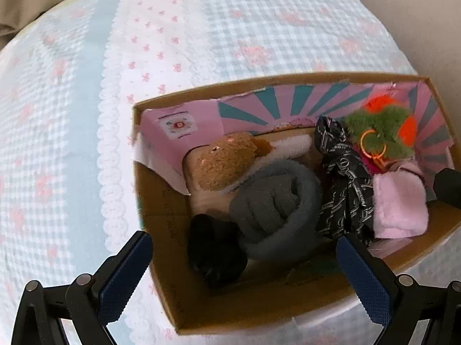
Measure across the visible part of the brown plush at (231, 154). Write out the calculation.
Actual span ≈ 5.6 cm
Edges: (198, 184), (253, 136)
Span in pixels = √((253 − 198)² + (184 − 136)²) = 73 px
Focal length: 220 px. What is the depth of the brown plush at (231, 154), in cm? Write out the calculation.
Depth = focal length × actual span ÷ span in pixels = 220 × 5.6 ÷ 73 = 16.9 cm
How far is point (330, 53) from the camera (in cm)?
22.1
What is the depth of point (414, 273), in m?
0.165
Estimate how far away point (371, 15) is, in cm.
25.9
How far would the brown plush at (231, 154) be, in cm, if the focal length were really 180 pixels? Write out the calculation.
Depth = focal length × actual span ÷ span in pixels = 180 × 5.6 ÷ 73 = 13.8 cm
